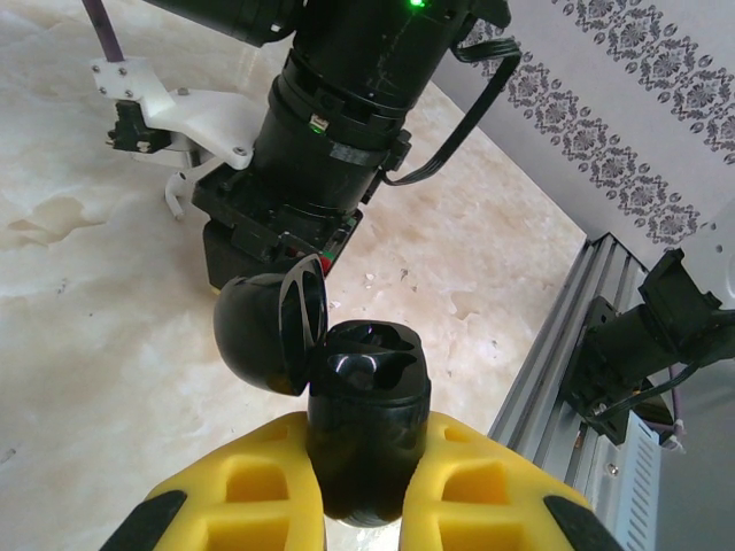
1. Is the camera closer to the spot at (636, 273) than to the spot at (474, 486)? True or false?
False.
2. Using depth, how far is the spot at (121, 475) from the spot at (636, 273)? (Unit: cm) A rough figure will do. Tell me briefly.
That's roughly 71cm.
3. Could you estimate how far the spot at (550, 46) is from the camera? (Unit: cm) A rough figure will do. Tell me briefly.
I'd say 65cm.
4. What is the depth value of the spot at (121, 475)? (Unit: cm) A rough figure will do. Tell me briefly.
The camera is 20cm from the spot at (121, 475).
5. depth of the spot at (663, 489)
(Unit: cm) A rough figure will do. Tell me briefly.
It's roughly 40cm from the lens.
